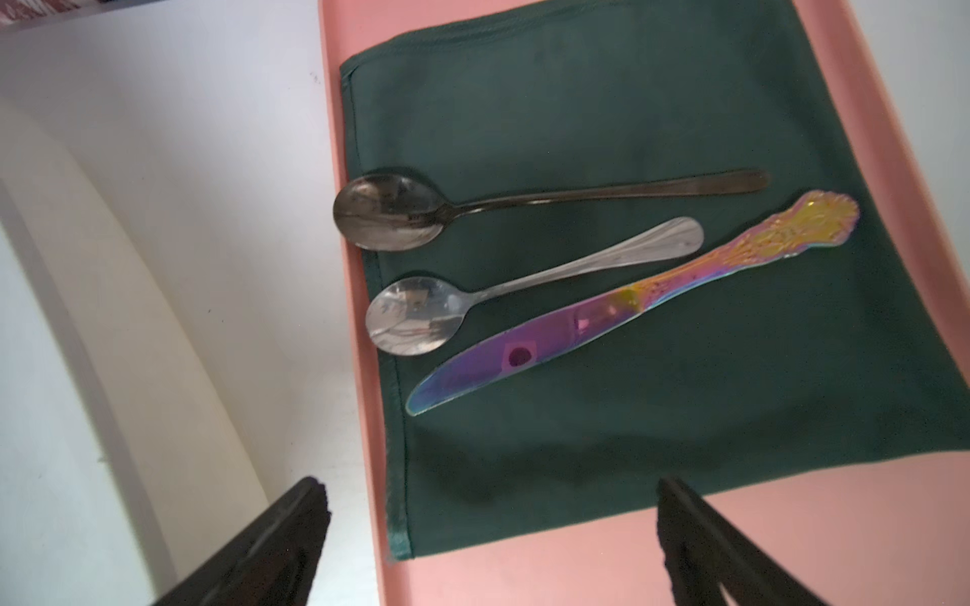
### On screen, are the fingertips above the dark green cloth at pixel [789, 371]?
No.

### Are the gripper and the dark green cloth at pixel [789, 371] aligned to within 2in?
no

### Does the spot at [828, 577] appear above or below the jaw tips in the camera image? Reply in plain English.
In the camera image, the spot at [828, 577] is below the jaw tips.

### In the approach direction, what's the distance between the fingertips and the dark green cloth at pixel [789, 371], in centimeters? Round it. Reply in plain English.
Along where the gripper points, the separation between its tips and the dark green cloth at pixel [789, 371] is 6cm.

